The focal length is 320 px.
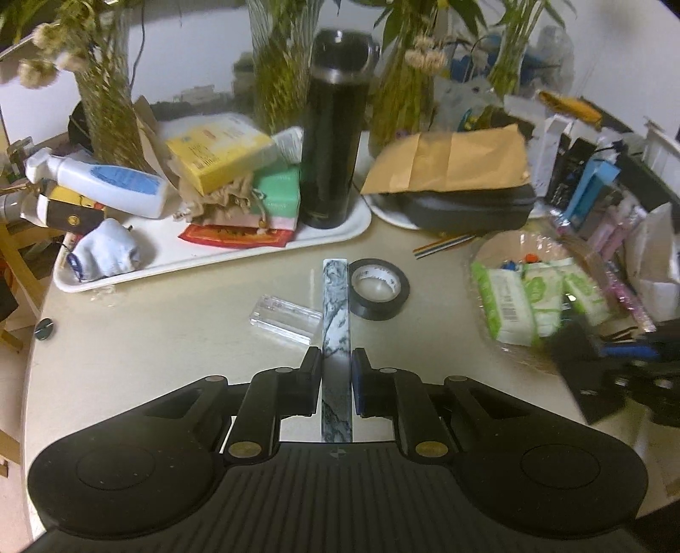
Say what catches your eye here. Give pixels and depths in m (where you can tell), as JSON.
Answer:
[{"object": "clear plastic block", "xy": [285, 319]}, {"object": "long marbled grey-and-white bar", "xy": [336, 306], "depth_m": 0.170}]

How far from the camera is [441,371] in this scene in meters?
0.28

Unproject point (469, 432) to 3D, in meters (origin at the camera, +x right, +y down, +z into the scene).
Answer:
(0.032, 0.036, 0.066)

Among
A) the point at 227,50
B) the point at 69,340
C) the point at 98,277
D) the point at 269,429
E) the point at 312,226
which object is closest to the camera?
the point at 269,429

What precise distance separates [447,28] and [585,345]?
105.8 cm

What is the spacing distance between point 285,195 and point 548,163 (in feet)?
1.55

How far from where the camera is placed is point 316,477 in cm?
5.2

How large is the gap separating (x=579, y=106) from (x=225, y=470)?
0.88 metres

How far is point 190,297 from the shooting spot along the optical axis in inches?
12.00

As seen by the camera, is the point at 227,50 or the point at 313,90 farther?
the point at 227,50

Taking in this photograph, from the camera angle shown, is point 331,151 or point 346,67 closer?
point 346,67

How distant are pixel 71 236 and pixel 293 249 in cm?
31.7

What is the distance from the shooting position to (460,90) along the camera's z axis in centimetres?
50.7

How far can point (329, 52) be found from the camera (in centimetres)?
23.4

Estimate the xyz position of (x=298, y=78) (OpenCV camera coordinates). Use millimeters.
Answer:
(-51, -269, 350)

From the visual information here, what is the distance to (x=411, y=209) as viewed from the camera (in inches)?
14.54

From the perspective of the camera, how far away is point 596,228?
1.361 feet

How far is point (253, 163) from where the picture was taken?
31.9 cm
